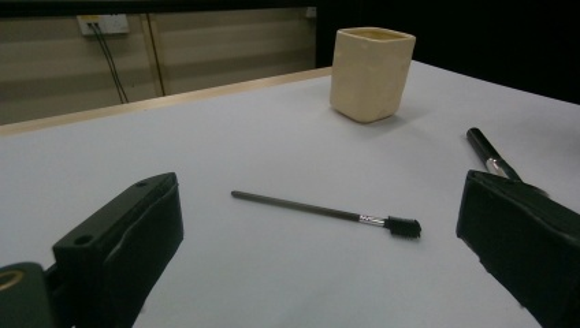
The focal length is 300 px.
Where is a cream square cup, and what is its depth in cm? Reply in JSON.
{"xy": [374, 49], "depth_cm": 34.6}
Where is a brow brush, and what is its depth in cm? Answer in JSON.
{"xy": [404, 227], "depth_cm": 23.5}
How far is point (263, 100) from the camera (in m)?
0.459
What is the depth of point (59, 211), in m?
0.245
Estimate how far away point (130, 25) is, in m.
1.260
